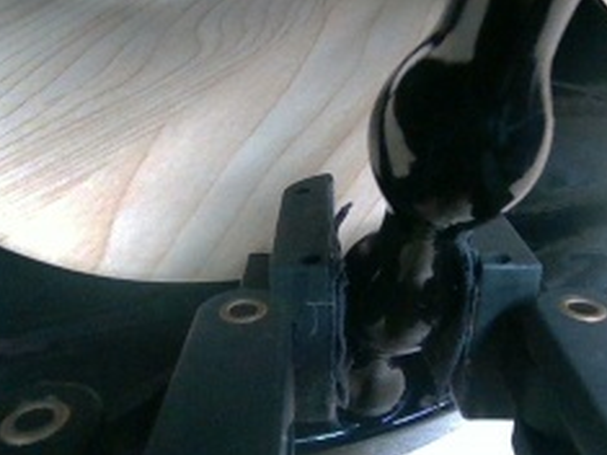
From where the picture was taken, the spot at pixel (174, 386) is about 6.4 cm away.
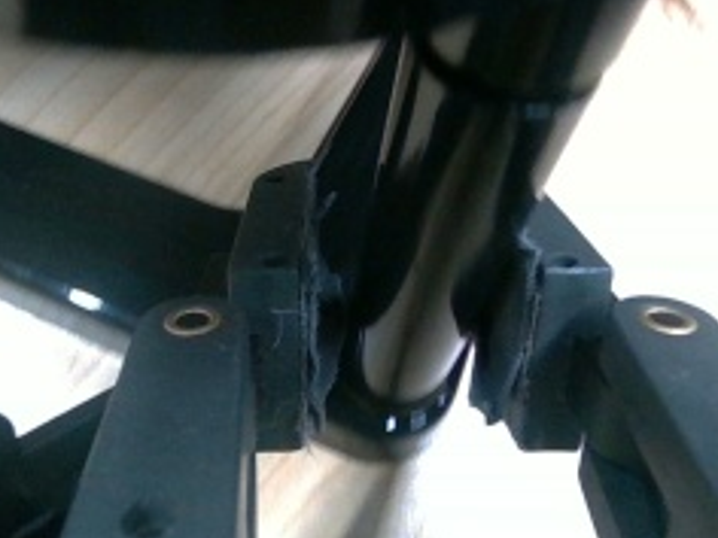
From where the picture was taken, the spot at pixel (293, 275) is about 7.8 cm away.
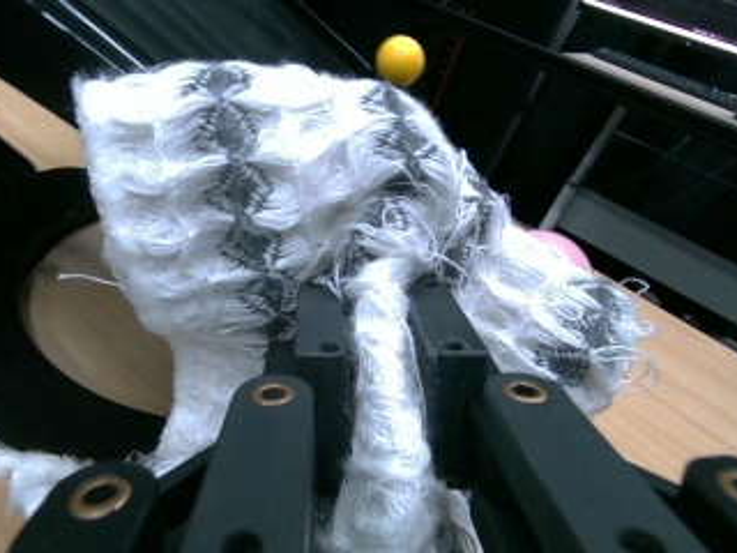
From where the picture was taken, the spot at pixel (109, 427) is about 19.4 cm away.
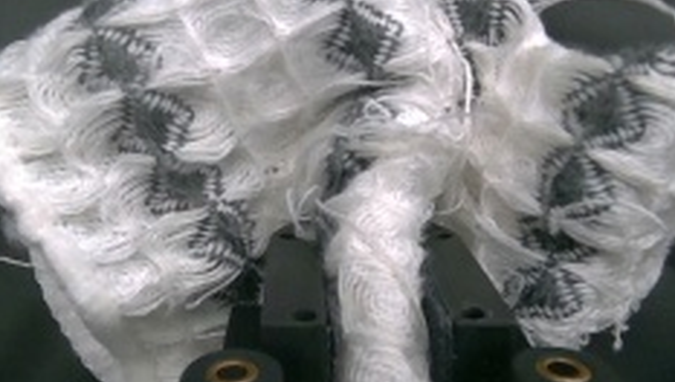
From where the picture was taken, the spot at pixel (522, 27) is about 11.8 cm away.
